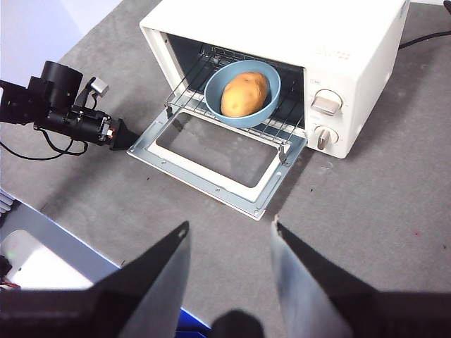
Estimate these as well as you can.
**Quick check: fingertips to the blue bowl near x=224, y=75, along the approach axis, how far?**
~42.6 cm.

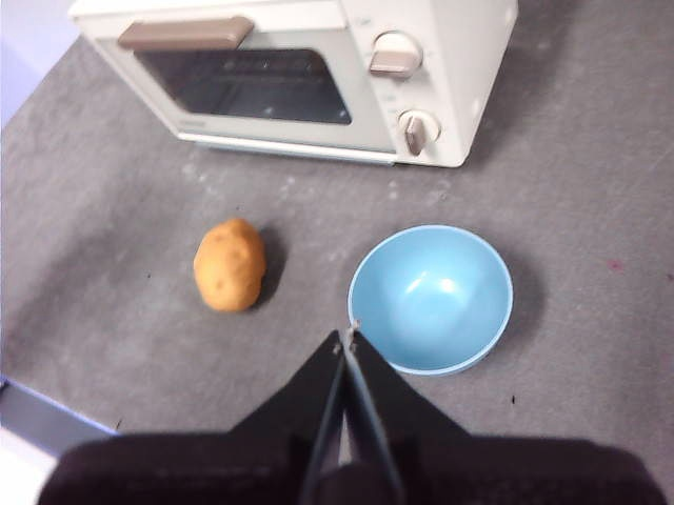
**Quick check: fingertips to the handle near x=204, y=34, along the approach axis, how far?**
~28.5 cm.

